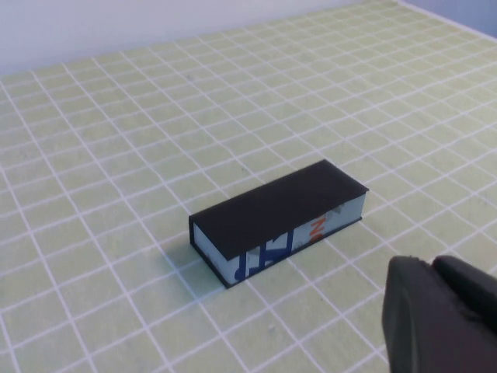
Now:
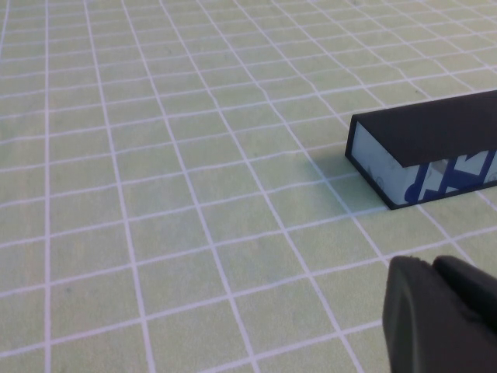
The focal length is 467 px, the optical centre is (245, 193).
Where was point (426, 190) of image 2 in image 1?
[250, 269]
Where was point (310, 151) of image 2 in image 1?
[162, 244]
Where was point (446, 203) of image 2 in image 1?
[265, 273]
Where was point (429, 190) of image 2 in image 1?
[252, 268]
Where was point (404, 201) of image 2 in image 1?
[235, 280]
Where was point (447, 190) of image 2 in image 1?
[266, 263]
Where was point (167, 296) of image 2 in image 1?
out of view
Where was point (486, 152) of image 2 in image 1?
[286, 233]
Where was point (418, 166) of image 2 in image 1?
[238, 257]
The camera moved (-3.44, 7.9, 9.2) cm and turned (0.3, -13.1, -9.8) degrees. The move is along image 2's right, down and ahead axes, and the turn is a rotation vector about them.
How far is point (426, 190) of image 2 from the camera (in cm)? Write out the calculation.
Match in image 1: (250, 269)
Lens distortion: small
Without the rotation = (250, 269) rotated by (-0.3, 13.1, 9.8) degrees = (345, 283)
Parallax in y = 283 - 190 = 93 px
Pixels from centre = 283 - 193 = 90 px
Depth = (focal length * move down - pixels from centre * move ahead) / parallax = (467 * 7.9 - 90 * 9.2) / 93 = (3689.3 - 828) / 93 = 2861.3 / 93 = 30.8 cm
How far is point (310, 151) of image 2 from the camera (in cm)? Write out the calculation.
Match in image 1: (162, 244)
Lens distortion: small
Without the rotation = (162, 244) rotated by (-0.3, 13.1, 9.8) degrees = (262, 240)
Parallax in y = 240 - 151 = 89 px
Pixels from centre = 240 - 193 = 47 px
Depth = (focal length * move down - pixels from centre * move ahead) / parallax = (467 * 7.9 - 47 * 9.2) / 89 = (3689.3 - 432.4) / 89 = 3256.9 / 89 = 36.6 cm
